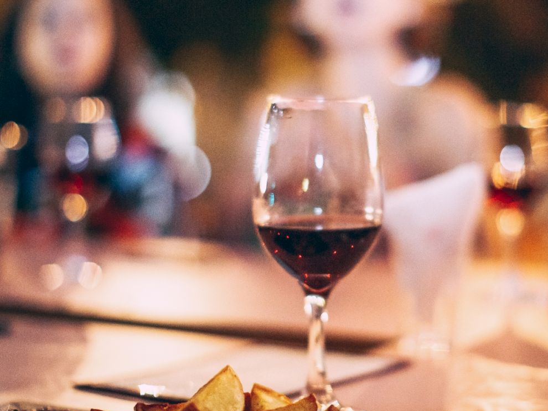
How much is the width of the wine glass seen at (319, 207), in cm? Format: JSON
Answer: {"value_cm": 8.4}
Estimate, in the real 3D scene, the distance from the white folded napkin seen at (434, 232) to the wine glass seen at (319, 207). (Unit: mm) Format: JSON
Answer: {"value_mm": 309}
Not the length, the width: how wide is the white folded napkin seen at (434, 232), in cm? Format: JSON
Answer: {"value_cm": 7.9}
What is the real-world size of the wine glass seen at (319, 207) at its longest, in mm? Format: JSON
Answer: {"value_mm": 203}
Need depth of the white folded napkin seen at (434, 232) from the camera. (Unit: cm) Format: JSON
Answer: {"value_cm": 116.9}
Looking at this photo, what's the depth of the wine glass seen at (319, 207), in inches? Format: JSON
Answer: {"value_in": 34.5}
